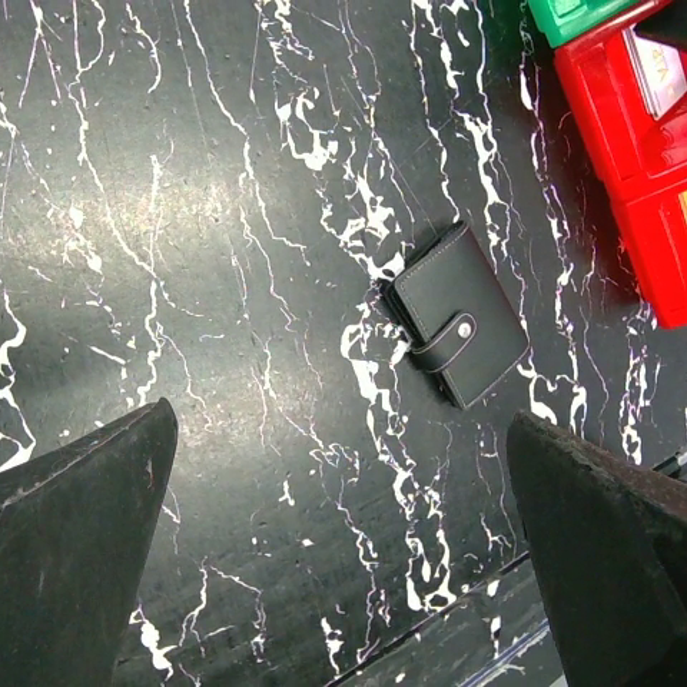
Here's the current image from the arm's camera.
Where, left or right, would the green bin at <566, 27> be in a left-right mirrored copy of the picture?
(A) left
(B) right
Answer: (A)
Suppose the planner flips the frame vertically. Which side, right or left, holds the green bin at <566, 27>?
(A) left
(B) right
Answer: (B)
